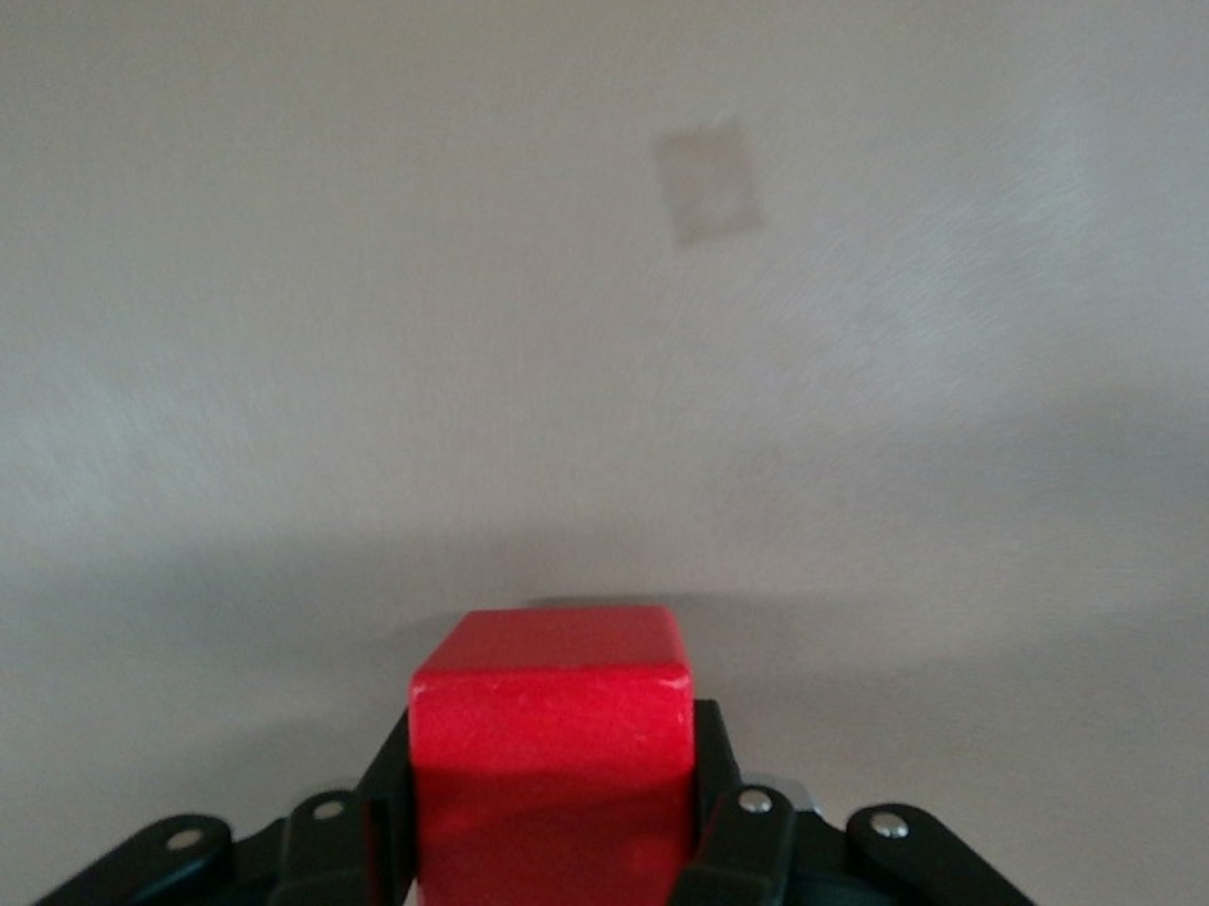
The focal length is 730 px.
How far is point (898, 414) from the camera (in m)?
0.185
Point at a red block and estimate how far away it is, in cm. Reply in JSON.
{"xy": [552, 716], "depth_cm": 12.8}
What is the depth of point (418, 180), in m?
0.184
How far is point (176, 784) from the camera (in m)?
0.188
